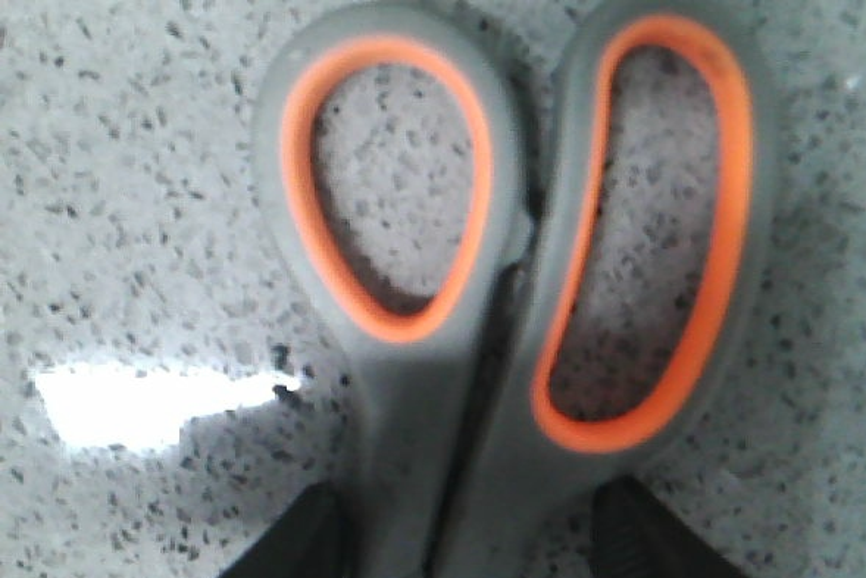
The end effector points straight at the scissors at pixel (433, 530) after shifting 0.8 cm left and 0.2 cm up.
